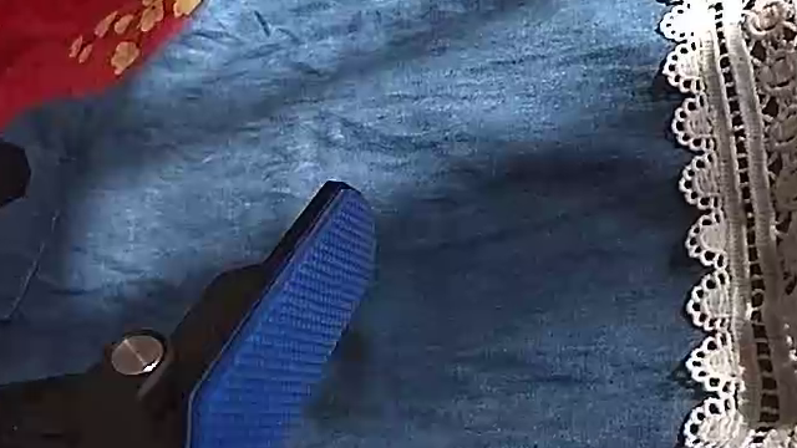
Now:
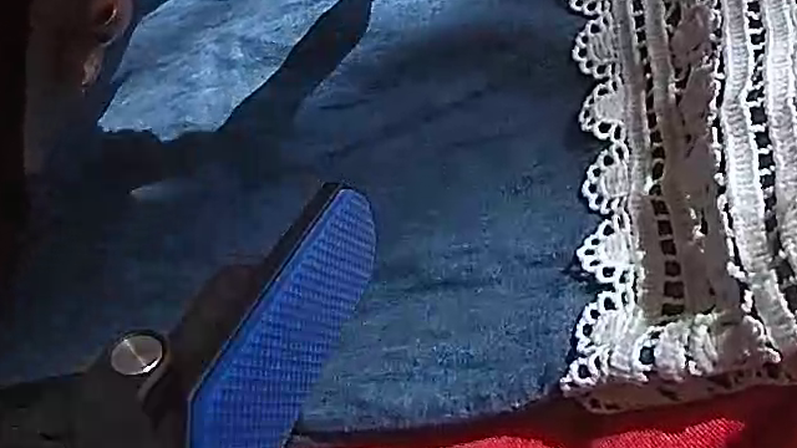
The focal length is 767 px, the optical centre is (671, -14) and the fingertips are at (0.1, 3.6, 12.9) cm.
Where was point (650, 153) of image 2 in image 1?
[750, 283]
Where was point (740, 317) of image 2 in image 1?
out of view
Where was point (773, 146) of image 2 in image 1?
out of view
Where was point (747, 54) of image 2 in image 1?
out of view
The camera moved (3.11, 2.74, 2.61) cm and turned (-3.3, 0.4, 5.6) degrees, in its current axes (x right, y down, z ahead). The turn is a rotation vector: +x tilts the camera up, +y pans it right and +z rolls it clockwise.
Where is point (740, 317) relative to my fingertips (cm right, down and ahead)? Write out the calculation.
In image 1: out of view, so can't triangulate
Depth ≈ 12.0 cm
Right of the camera ≈ 1.2 cm
Down from the camera ≈ 5.6 cm
Offset = (right, down, depth) - fingertips = (1.2, 5.6, 12.0) - (0.1, 3.6, 12.9) = (1.1, 2.0, -0.9) cm
Between the fingers? maybe
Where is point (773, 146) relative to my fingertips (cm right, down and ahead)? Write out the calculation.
In image 1: out of view, so can't triangulate
Depth ≈ 13.6 cm
Right of the camera = (x - centre x) × depth / focal length = (773 - 671) × 13.6 / 767 = 1.8 cm
Down from the camera = (y - centre y) × depth / focal length = (146 - (-14)) × 13.6 / 767 = 2.8 cm
Offset = (right, down, depth) - fingertips = (1.8, 2.8, 13.6) - (0.1, 3.6, 12.9) = (1.7, -0.8, 0.7) cm
Between the fingers? maybe
